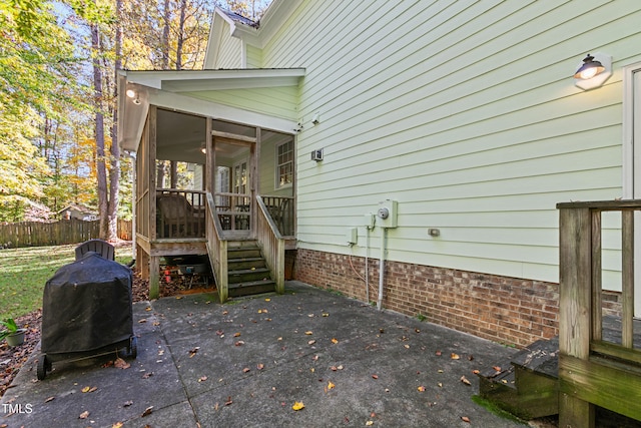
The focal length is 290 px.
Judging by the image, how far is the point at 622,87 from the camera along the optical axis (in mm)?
2504

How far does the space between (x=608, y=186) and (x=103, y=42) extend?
21.5m

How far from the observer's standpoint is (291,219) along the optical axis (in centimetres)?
729

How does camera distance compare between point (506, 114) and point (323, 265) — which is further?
point (323, 265)

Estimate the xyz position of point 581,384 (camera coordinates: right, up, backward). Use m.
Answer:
(1.62, -1.06, -1.78)

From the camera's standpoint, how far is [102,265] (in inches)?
119

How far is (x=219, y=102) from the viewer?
6.13 meters

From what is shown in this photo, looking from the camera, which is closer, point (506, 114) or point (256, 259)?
point (506, 114)

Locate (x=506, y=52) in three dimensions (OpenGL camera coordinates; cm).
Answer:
(213, 185, -329)

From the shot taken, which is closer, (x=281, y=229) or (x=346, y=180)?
(x=346, y=180)

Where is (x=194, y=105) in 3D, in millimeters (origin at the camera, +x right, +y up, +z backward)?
(-2568, 2210, -5867)

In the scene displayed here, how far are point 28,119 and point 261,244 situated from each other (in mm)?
12376

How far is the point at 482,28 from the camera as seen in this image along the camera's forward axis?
3.52 metres

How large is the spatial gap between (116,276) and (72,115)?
21693 mm

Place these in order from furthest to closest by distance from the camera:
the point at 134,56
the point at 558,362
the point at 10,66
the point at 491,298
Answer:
the point at 134,56
the point at 10,66
the point at 491,298
the point at 558,362

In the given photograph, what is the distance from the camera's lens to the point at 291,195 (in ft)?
25.1

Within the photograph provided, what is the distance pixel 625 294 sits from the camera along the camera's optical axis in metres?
1.71

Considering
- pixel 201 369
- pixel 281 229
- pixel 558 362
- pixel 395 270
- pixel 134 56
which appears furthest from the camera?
pixel 134 56

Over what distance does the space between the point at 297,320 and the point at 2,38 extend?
11.9 m

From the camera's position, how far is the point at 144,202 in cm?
647

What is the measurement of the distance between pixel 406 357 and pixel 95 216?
28905 mm

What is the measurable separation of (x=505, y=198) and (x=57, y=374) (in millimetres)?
4959

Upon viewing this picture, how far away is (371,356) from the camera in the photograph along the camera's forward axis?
3045 millimetres
